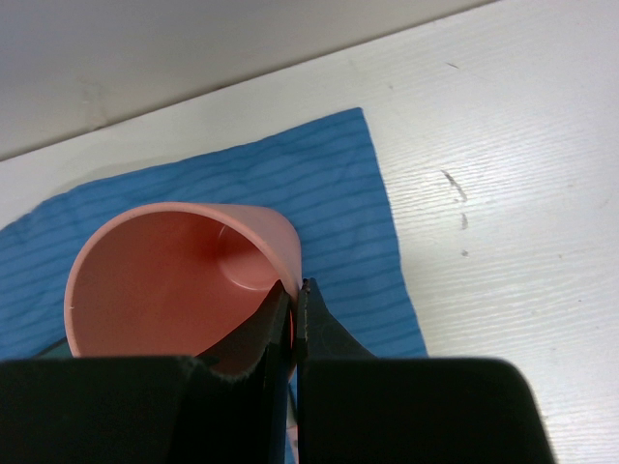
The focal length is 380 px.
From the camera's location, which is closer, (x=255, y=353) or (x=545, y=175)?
(x=255, y=353)

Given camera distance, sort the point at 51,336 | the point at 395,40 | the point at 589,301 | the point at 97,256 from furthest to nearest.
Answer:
the point at 51,336 → the point at 395,40 → the point at 589,301 → the point at 97,256

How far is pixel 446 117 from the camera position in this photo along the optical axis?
0.275m

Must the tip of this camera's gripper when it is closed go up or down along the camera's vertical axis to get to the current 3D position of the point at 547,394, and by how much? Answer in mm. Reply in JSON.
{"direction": "down", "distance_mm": 91}

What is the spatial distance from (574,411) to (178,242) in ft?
0.920

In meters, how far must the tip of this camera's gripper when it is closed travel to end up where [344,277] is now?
0.125

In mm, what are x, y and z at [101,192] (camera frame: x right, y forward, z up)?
(-163, 295, 33)

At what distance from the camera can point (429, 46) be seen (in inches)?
10.93

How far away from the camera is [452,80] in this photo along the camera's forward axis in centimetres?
27.5

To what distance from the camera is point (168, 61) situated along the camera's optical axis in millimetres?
259

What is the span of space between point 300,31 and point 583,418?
1.071ft

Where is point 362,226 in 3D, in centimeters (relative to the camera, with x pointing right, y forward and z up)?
(3.5, 26.7, 0.6)

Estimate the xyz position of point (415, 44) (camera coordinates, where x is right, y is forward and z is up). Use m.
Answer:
(0.077, 0.280, 0.140)

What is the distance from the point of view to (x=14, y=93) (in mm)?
254

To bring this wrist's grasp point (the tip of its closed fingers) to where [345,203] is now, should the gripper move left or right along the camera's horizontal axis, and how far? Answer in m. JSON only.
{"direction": "right", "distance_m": 0.029}

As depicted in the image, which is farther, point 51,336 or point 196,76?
point 51,336

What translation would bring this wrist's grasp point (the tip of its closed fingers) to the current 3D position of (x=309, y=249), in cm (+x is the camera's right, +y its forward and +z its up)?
(0.3, 12.6, 0.8)

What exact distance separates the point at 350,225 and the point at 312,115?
92 mm

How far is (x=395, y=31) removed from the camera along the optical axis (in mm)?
285

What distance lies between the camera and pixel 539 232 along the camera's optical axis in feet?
0.863

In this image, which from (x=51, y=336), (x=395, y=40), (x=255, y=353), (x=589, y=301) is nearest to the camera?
(x=255, y=353)

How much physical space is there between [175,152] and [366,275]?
18.5 cm

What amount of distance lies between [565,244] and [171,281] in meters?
0.254

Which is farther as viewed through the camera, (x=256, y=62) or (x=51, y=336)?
(x=51, y=336)

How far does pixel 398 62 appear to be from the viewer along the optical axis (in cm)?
28.2

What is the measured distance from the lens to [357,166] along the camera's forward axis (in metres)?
0.273

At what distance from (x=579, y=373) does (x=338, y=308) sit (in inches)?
6.69
